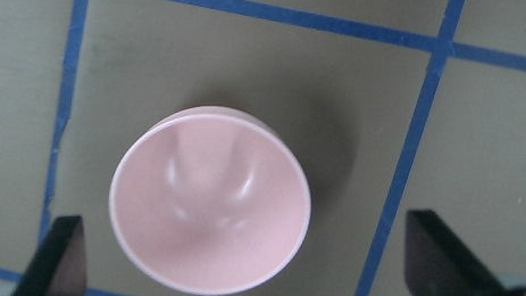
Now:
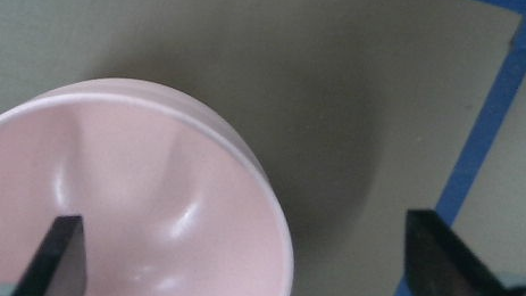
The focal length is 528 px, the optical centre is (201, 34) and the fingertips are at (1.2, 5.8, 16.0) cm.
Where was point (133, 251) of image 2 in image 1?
[214, 210]
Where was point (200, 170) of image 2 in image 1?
[252, 156]
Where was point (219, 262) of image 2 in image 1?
[268, 210]
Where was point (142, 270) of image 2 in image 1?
[221, 221]
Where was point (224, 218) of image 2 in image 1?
[269, 184]
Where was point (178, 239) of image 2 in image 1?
[241, 200]
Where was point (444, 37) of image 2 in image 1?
[388, 68]
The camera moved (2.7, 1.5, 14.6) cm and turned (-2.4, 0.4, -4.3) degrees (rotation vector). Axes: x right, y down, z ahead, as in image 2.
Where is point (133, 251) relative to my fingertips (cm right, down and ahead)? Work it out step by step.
Same point in image 1: (214, 210)
Lens distortion: small
With the camera's turn undone = (214, 210) rotated by (2.4, -0.4, 4.3) degrees = (198, 186)
Disparity in x = 198 − 133 = 65 px
Pixels from centre = 198 − 201 = -3 px
Depth = (focal length × move right − pixels from centre × move ahead) / disparity = (528 × 2.7 − (-3) × 14.6) / 65 = (1425.6 − (-43.8)) / 65 = 1469.4 / 65 = 22.6 cm
Right of the camera = (x − centre x) × depth / focal length = (133 − 201) × 22.6 / 528 = -2.9 cm
Down from the camera = (y − centre y) × depth / focal length = (251 − 34) × 22.6 / 528 = 9.3 cm
From the fingertips = (right, down, depth) − fingertips = (-2.9, 9.3, 22.6) − (1.2, 5.8, 16.0) = (-4.1, 3.5, 6.6) cm
Between the fingers? no
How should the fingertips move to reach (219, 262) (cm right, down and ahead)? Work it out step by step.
Same point in image 1: (268, 210)
Lens distortion: small
With the camera's turn undone = (268, 210) rotated by (2.4, -0.4, 4.3) degrees = (251, 190)
Disparity in y = 190 − 262 = -72 px
Pixels from centre = 190 − 34 = 156 px
Depth = (focal length × move down − pixels from centre × move ahead) / disparity = (528 × 1.5 − 156 × 14.6) / (-72) = (792 − 2277.6) / (-72) = -1485.6 / (-72) = 20.6 cm
Right of the camera = (x − centre x) × depth / focal length = (219 − 201) × 20.6 / 528 = 0.7 cm
Down from the camera = (y − centre y) × depth / focal length = (262 − 34) × 20.6 / 528 = 8.9 cm
From the fingertips = (right, down, depth) − fingertips = (0.7, 8.9, 20.6) − (1.2, 5.8, 16.0) = (-0.5, 3.1, 4.6) cm
Between the fingers? no
